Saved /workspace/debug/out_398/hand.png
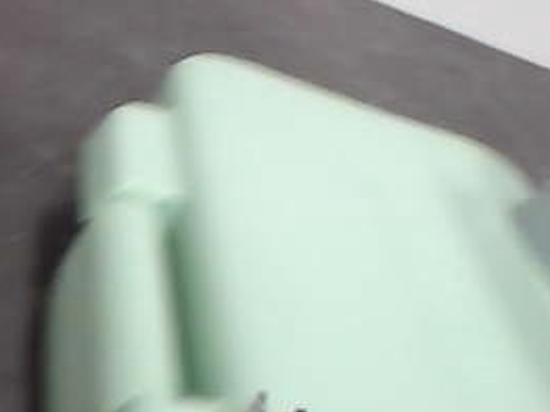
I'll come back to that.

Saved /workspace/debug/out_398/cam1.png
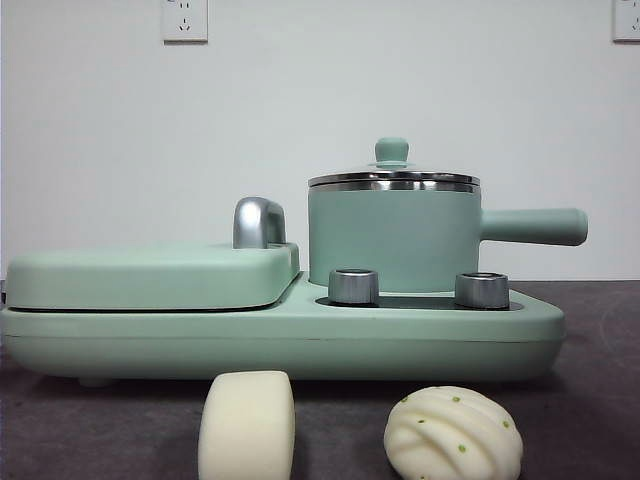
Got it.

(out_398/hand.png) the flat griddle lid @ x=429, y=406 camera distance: 25.1 centimetres
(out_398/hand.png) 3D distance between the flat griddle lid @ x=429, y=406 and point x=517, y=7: 64.0 centimetres
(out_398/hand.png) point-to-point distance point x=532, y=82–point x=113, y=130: 58.6 centimetres
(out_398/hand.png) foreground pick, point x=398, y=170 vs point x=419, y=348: Point x=419, y=348
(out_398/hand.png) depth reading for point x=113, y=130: 31.1 centimetres
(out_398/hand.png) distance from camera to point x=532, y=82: 82.2 centimetres
